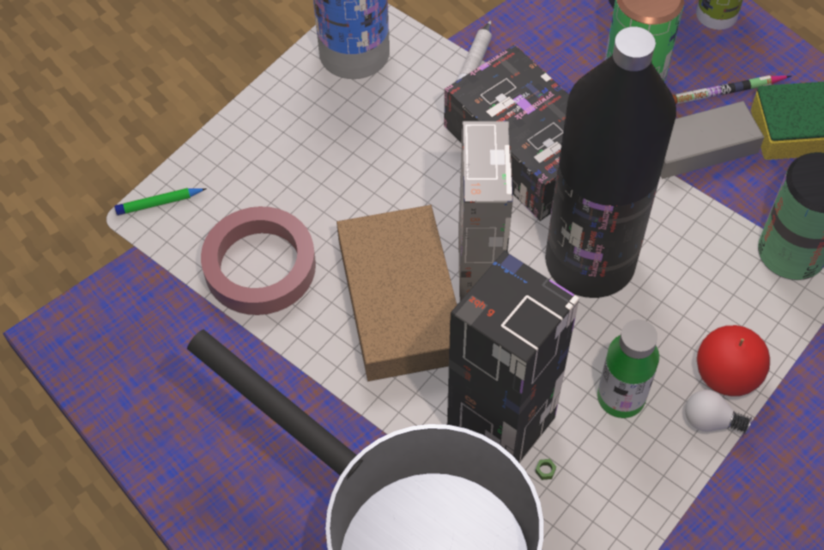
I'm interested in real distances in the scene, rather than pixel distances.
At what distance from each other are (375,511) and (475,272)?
230mm

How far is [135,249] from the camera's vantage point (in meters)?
1.249

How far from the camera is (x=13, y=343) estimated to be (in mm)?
1197

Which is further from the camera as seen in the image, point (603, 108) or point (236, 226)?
point (236, 226)

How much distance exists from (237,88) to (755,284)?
4.302 ft

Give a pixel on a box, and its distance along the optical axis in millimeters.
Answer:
(509,355), 948 millimeters

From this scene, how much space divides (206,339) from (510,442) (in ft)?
0.872

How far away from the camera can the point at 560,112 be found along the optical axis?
1.251m

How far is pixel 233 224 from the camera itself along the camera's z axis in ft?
4.046

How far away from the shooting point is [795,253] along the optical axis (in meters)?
1.182

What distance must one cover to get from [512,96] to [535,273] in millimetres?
333

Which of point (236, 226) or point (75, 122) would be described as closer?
point (236, 226)

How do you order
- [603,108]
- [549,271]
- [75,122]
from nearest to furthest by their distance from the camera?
[603,108], [549,271], [75,122]

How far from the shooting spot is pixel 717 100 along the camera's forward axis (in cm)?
133.6

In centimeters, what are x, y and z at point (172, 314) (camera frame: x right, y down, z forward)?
(-22.7, 3.7, 121.2)

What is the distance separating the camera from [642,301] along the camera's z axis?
1.212 meters

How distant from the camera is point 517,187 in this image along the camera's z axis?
1259 millimetres

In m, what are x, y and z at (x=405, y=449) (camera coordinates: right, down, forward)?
(-0.005, 0.145, 1.069)

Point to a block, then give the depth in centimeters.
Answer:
(711, 139), 127.3 centimeters
